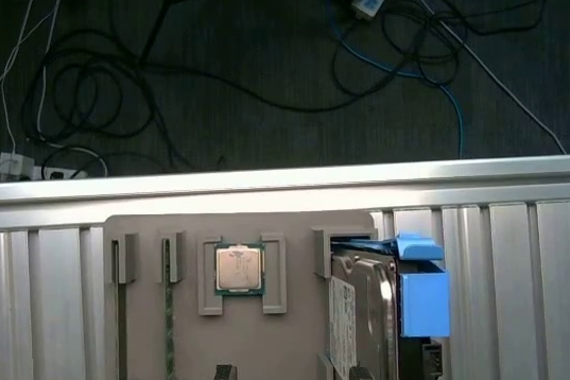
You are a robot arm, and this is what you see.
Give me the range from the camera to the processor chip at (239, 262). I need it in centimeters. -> The processor chip at (239, 262) sits 30.8 centimeters from the camera.
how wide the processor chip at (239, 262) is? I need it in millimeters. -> The real-world width of the processor chip at (239, 262) is close to 34 millimeters.
